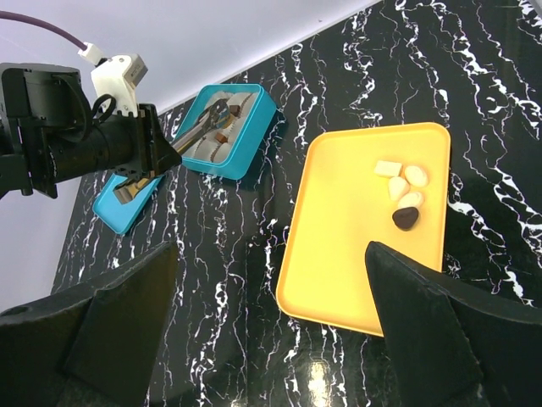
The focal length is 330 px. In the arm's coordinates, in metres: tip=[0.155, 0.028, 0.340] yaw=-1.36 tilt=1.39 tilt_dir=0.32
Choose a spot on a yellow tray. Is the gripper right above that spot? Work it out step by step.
Yellow tray: pixel (345, 208)
Spot straight below the gripper: (409, 332)
Gap right in the picture: about -0.059 m
Gap up in the picture: about 0.183 m
Picture right, in the arm's axes = (cos(yaw), sin(yaw)) = (cos(-1.36), sin(-1.36)) = (0.209, -0.978)
Picture up, in the arm's axes = (-sin(yaw), cos(yaw)) = (0.978, 0.209)
Move = gap right * picture right + gap up * picture up = -0.059 * (0.209, -0.978) + 0.183 * (0.978, 0.209) = (0.167, 0.096) m
Goal = tip + move = (0.155, 0.028) + (0.167, 0.096) = (0.322, 0.124) m
Length of the move = sqrt(0.167^2 + 0.096^2) = 0.193 m
Lined up (within 0.02 m)? 0.193 >= 0.02, so no
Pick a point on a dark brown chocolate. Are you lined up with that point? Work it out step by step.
Dark brown chocolate: pixel (405, 216)
Spot straight below the gripper: (409, 332)
Gap right in the picture: about 0.025 m
Gap up in the picture: about 0.141 m
Picture right, in the arm's axes = (cos(yaw), sin(yaw)) = (cos(-1.36), sin(-1.36)) = (0.209, -0.978)
Picture up, in the arm's axes = (-sin(yaw), cos(yaw)) = (0.978, 0.209)
Move = gap right * picture right + gap up * picture up = 0.025 * (0.209, -0.978) + 0.141 * (0.978, 0.209) = (0.143, 0.005) m
Goal = tip + move = (0.155, 0.028) + (0.143, 0.005) = (0.298, 0.033) m
Length of the move = sqrt(0.143^2 + 0.005^2) = 0.143 m
Lined up (within 0.02 m)? 0.143 >= 0.02, so no
